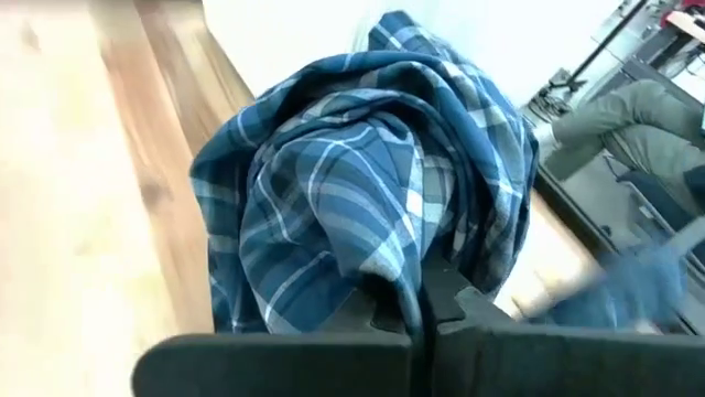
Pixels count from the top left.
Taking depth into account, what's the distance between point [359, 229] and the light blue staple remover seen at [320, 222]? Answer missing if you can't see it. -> missing
Pick the farther one: the plaid shirt seen at [419, 259] or point [296, 360]. Answer missing if you can't see it. -> the plaid shirt seen at [419, 259]
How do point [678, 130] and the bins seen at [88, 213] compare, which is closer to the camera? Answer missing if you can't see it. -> missing
